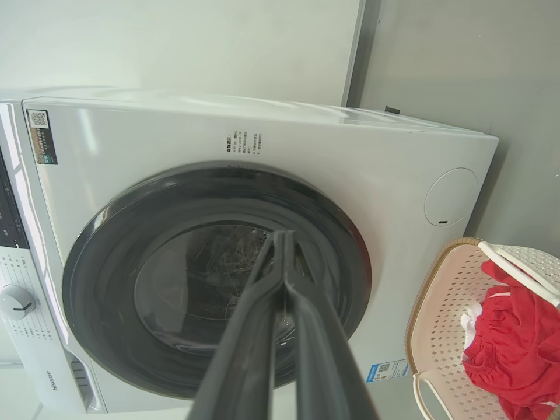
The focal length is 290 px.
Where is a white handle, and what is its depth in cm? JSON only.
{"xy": [534, 286], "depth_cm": 28.2}
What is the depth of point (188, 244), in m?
0.46
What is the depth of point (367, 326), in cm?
61.4
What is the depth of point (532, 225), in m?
0.45
